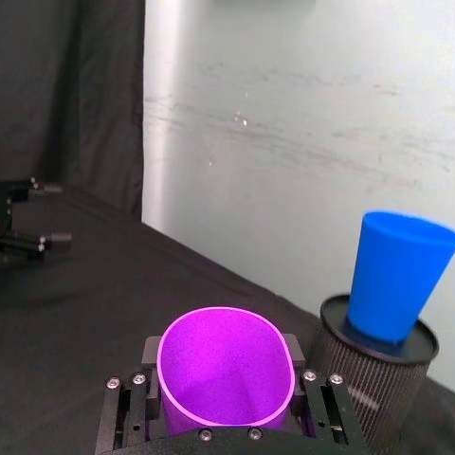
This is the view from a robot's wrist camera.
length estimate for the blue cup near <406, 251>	9.7 cm.
